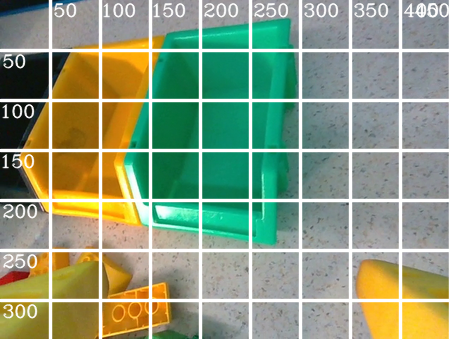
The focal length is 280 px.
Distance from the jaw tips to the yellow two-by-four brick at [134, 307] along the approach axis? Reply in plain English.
About 9.1 cm, forward only.
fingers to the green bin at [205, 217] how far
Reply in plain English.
That's about 13.3 cm.
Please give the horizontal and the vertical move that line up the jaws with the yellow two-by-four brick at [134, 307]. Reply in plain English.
Roughly 8.1 cm to the left and 13.5 cm down.
